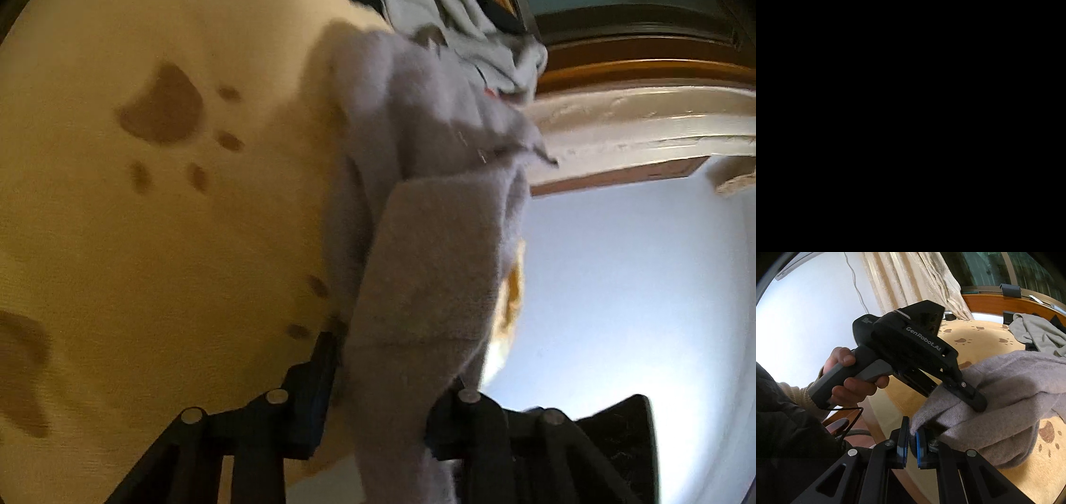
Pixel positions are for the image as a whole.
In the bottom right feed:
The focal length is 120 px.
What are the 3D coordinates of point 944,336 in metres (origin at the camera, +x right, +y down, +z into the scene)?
(0.122, -0.202, 0.421)

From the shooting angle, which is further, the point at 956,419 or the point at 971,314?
the point at 971,314

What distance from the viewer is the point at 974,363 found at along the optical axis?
0.241m

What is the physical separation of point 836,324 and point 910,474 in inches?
52.67

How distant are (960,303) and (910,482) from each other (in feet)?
2.522

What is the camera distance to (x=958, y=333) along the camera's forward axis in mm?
417

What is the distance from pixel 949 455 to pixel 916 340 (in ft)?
0.283

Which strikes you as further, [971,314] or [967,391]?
[971,314]

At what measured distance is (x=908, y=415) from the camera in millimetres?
192

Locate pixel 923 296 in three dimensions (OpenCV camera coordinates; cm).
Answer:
(8.0, -69.4, 70.4)

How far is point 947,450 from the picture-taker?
0.070 metres

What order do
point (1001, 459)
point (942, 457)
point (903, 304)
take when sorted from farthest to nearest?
point (903, 304), point (1001, 459), point (942, 457)

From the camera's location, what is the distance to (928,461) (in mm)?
66

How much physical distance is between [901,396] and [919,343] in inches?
6.03

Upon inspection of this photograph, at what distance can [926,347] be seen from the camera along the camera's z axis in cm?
9.0

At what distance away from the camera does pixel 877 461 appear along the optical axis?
0.058 meters

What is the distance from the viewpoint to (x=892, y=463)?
6.6 centimetres
